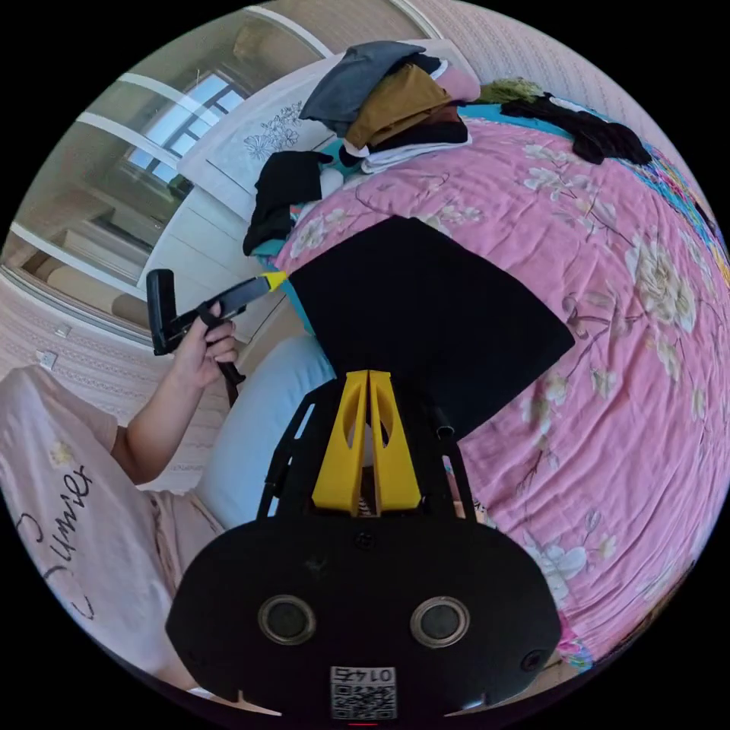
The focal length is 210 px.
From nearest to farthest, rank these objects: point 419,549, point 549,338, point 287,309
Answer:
point 419,549, point 549,338, point 287,309

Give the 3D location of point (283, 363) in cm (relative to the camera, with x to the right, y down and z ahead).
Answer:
(-15.3, -1.5, 37.7)

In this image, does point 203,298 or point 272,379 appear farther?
point 203,298

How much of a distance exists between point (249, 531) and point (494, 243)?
37.1cm

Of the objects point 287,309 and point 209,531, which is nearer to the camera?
point 209,531

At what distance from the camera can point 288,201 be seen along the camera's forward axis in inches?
17.29

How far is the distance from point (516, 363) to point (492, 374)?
3.1 cm

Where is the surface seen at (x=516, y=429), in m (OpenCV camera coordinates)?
(0.156, 0.060, 0.184)

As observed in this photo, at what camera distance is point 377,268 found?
30.9 cm

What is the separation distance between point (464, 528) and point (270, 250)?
69.4cm

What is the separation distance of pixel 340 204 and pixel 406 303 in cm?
38.7

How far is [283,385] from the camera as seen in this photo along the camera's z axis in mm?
347

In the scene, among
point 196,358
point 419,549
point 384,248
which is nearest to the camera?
point 419,549

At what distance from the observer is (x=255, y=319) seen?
144.7 centimetres

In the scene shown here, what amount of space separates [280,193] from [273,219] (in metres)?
0.079

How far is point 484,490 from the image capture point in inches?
7.30

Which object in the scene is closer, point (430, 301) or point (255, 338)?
point (430, 301)

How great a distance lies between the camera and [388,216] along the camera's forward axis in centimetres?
34.4

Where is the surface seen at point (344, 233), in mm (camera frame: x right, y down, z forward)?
(-44, -289, 390)

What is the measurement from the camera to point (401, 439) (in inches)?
3.07

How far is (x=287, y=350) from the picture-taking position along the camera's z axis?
40.2 centimetres

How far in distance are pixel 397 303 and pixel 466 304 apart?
0.091 m

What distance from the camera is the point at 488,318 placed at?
8.68 inches
